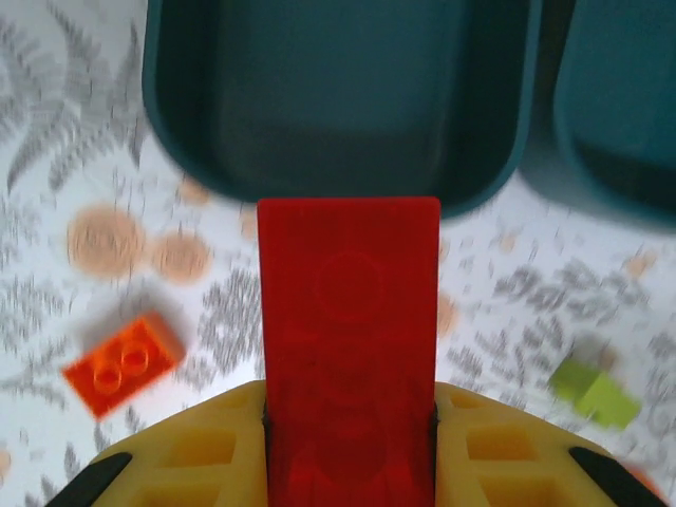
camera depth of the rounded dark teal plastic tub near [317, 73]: 0.23 meters
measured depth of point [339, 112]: 0.23 meters
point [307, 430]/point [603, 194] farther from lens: point [603, 194]
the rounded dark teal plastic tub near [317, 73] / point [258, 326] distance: 0.15 meters
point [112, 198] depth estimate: 0.22 meters
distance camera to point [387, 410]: 0.07 meters
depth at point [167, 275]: 0.23 meters
